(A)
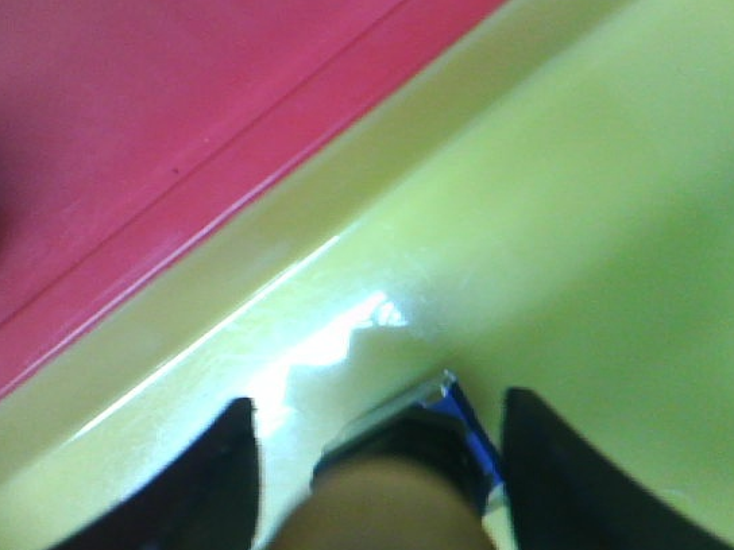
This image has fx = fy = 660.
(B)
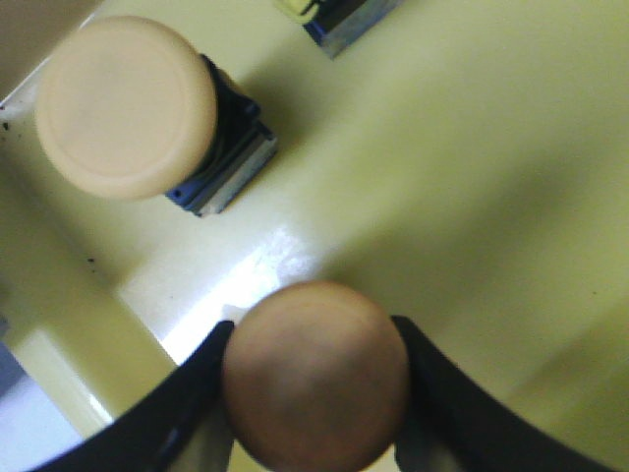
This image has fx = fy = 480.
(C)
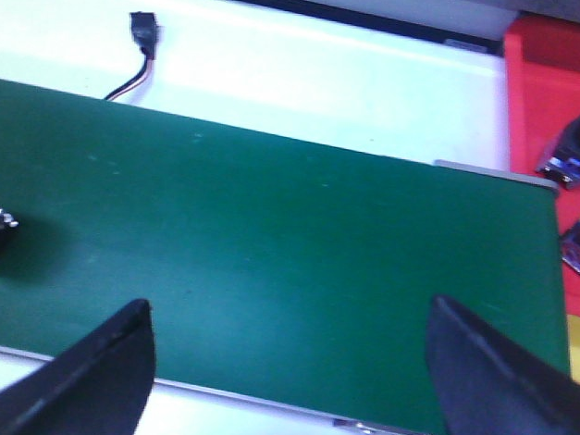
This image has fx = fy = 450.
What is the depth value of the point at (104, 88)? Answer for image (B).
Estimated at 10.1 centimetres.
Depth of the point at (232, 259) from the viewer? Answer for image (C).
It's roughly 24.5 centimetres from the lens.
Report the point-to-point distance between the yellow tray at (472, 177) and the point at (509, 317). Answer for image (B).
About 5.0 centimetres apart.
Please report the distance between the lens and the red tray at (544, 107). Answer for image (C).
Close to 39.3 centimetres.
